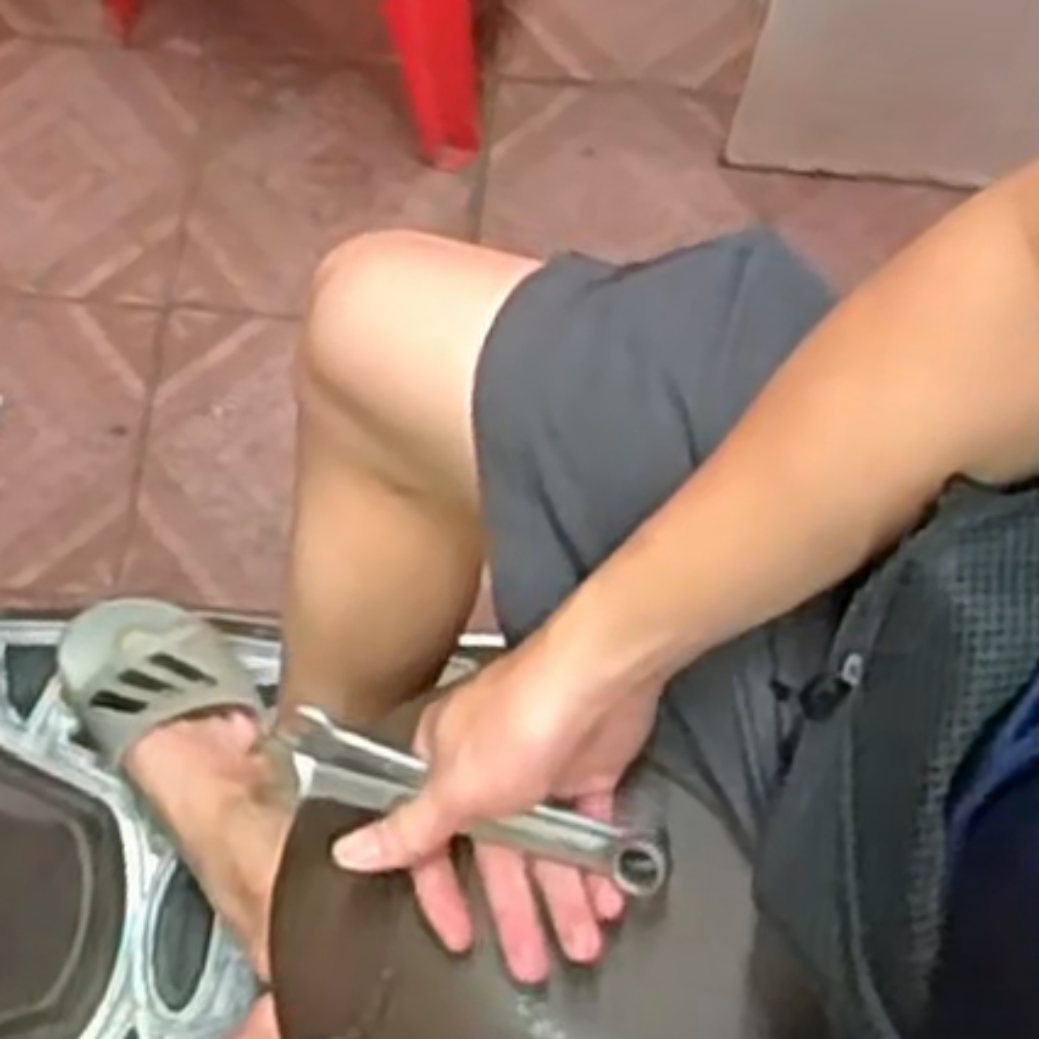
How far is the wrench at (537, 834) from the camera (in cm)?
67.3
